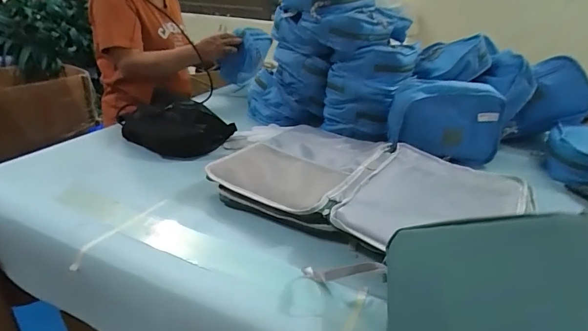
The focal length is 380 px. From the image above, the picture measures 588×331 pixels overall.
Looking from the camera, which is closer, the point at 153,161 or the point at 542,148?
the point at 153,161

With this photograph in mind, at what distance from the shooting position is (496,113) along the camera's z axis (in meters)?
0.711

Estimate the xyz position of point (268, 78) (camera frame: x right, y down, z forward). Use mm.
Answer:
(-64, -217, 943)

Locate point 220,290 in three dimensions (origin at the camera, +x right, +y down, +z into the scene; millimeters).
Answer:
(-89, 151, 454)

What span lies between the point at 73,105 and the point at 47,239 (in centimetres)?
101.5

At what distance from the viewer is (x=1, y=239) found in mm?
566

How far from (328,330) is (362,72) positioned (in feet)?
1.854

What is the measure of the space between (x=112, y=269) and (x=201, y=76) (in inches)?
52.16

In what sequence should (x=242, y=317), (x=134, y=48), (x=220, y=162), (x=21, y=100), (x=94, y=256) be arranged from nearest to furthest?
(x=242, y=317) → (x=94, y=256) → (x=220, y=162) → (x=134, y=48) → (x=21, y=100)

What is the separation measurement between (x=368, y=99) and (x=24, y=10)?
1482 mm

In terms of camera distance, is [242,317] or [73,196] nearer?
[242,317]

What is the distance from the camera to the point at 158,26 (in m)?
1.055

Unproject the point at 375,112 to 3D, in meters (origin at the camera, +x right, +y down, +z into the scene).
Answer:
(0.172, -0.113, 0.793)

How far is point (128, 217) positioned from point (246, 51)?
72.5 centimetres

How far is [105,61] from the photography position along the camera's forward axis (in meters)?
1.077

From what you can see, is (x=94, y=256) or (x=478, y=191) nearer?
(x=94, y=256)

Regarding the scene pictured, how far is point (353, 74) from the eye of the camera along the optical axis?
819 mm

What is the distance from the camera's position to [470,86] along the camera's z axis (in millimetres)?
692

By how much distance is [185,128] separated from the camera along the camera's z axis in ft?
2.592

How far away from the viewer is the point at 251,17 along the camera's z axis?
262.1 cm

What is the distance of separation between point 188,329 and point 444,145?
1.835 feet

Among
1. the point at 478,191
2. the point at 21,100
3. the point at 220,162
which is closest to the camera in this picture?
the point at 478,191

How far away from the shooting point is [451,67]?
0.812 m
